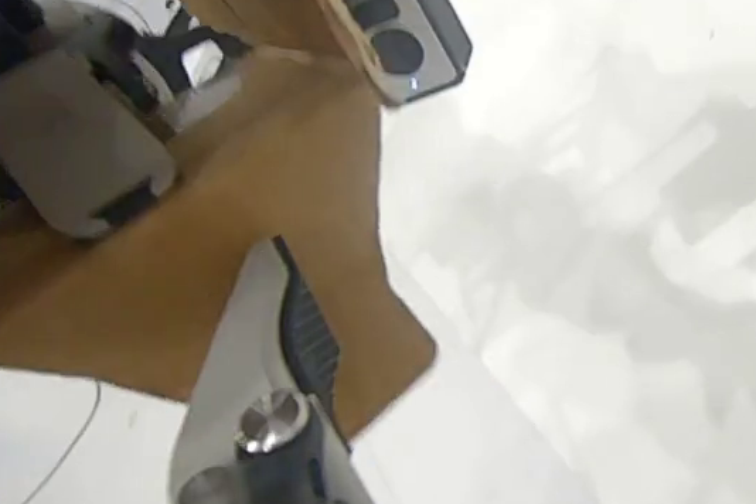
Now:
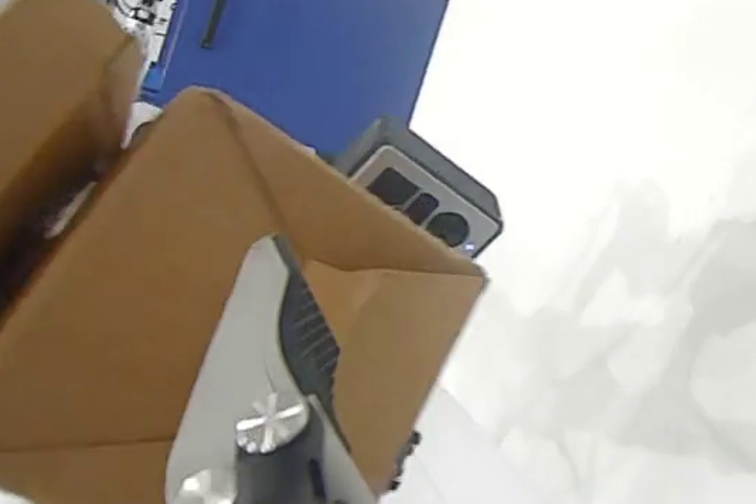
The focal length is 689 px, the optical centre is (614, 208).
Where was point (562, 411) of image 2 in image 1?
[497, 251]
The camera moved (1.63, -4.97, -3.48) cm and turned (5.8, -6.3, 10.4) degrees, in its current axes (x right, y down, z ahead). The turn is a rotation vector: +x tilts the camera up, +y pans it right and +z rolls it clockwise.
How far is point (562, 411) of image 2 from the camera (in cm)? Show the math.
In image 1: (497, 251)
Lens distortion: small
With the camera's turn undone = (497, 251) rotated by (-5.8, 6.3, -10.4) degrees = (588, 334)
Shift in y = 334 - 411 = -77 px
Pixels from centre = 334 - 208 = 126 px
Depth = (focal length * move down - pixels from centre * move ahead) / shift = (689 * (-4.97) - 126 * (-3.48)) / (-77) = (-3424.33 - (-438.48)) / (-77) = -2985.85 / (-77) = 38.8 cm
